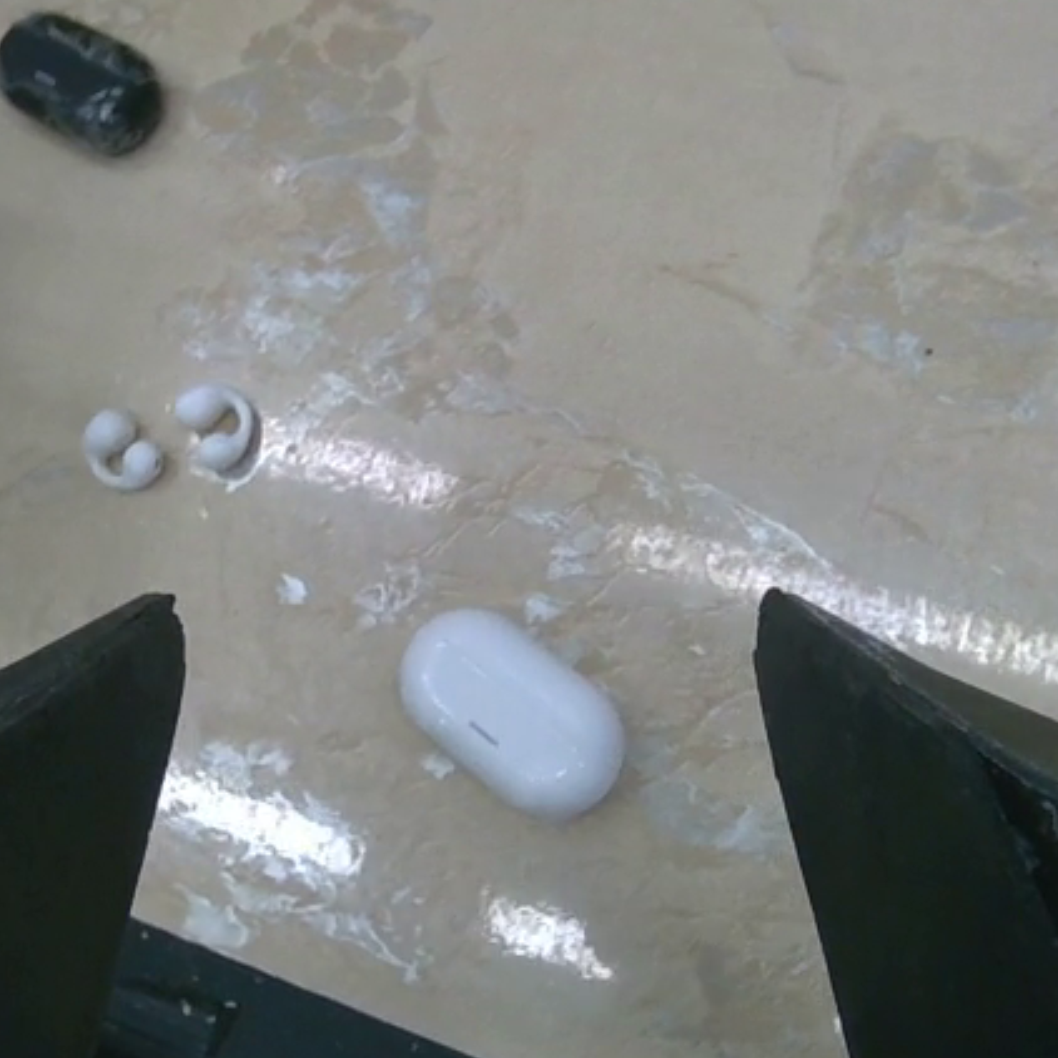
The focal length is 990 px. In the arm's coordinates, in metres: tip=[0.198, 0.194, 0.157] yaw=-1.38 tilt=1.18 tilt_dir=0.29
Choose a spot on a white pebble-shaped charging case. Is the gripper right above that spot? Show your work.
White pebble-shaped charging case: at (512, 710)
Spot straight below the gripper: (571, 694)
Error right in the picture ≈ -0.015 m
Error up in the picture ≈ -0.004 m
Picture right, in the arm's axes = (cos(yaw), sin(yaw)) = (cos(-1.38), sin(-1.38)) = (0.190, -0.982)
Picture up, in the arm's axes = (-sin(yaw), cos(yaw)) = (0.982, 0.190)
Move = error right × picture right + error up × picture up = -0.015 × (0.190, -0.982) + (-0.004) × (0.982, 0.190) = (-0.007, 0.014) m
Goal = tip + move = (0.198, 0.194) + (-0.007, 0.014) = (0.191, 0.208) m
Distance to move = √((-0.007)² + 0.014²) = 0.016 m
Lined up (within 0.02 m)? 0.016 < 0.02, so yes
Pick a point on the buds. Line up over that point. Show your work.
Buds: at (216, 429)
Spot straight below the gripper: (571, 694)
Error right in the picture ≈ -0.116 m
Error up in the picture ≈ 0.089 m
Picture right, in the arm's axes = (cos(yaw), sin(yaw)) = (cos(-1.38), sin(-1.38)) = (0.190, -0.982)
Picture up, in the arm's axes = (-sin(yaw), cos(yaw)) = (0.982, 0.190)
Move = error right × picture right + error up × picture up = -0.116 × (0.190, -0.982) + 0.089 × (0.982, 0.190) = (0.065, 0.131) m
Goal = tip + move = (0.198, 0.194) + (0.065, 0.131) = (0.263, 0.325) m
Distance to move = √(0.065² + 0.131²) = 0.146 m
Lined up before moving (within 0.02 m)? 0.146 ≥ 0.02, so no
